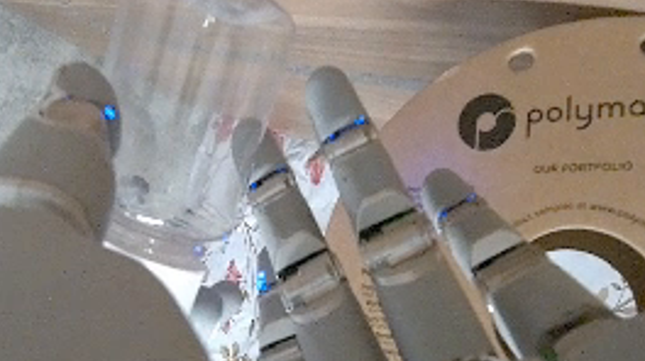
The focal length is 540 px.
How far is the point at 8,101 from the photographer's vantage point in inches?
29.35

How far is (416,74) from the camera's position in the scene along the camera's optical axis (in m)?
0.361

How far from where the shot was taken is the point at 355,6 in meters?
0.302

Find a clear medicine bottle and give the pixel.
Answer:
(186, 86)

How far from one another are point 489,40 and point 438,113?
0.068 meters

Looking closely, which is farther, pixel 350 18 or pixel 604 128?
pixel 350 18

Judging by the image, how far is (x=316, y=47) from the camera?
388mm

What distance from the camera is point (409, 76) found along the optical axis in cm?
37.1

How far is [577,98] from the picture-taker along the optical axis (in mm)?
218

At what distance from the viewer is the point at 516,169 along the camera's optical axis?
0.219 metres

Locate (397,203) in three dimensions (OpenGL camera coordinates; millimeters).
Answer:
(18, -6, -141)

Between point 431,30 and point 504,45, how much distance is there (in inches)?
2.74

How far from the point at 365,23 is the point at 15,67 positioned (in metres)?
0.627

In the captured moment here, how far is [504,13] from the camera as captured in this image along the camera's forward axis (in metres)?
0.254

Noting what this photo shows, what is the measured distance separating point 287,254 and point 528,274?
59 mm

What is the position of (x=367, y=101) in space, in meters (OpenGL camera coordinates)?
(0.033, 0.056, -0.463)
